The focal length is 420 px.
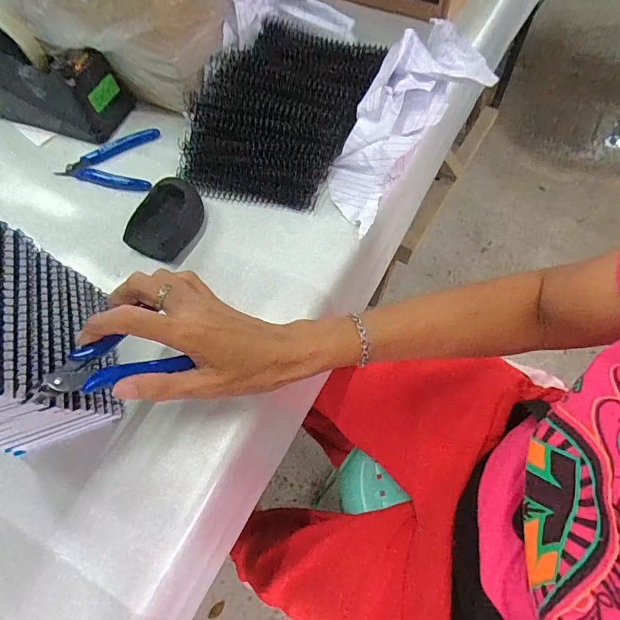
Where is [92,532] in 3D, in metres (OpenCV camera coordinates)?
(-0.166, 0.170, 0.320)

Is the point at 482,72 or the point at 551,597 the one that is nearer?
the point at 551,597

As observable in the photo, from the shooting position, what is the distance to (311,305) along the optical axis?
15.38 inches

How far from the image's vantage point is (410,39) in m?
0.447

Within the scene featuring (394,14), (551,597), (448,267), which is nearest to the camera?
(551,597)

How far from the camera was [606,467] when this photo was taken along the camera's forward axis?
0.255 metres

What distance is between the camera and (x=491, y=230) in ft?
4.267

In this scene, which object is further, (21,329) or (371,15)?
(371,15)

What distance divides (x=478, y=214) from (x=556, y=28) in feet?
2.818

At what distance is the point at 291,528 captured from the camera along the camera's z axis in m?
0.648

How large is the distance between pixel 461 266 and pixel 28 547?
121.1 cm

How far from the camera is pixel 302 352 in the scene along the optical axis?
1.048 ft

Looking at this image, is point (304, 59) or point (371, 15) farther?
point (371, 15)

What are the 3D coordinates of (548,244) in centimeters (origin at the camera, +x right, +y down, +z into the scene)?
(71.0, -19.4, 125.1)

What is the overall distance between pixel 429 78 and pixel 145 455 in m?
0.452

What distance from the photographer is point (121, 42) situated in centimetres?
42.4

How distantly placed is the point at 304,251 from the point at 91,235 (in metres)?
0.232

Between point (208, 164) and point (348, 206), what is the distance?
15.5 centimetres

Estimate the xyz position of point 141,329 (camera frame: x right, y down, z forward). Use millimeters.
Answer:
(-111, 13, 275)

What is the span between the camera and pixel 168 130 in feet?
1.633

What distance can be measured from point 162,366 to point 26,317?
95mm

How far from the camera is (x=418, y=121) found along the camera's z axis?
449 mm

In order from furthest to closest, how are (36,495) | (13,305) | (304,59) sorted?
(304,59), (36,495), (13,305)
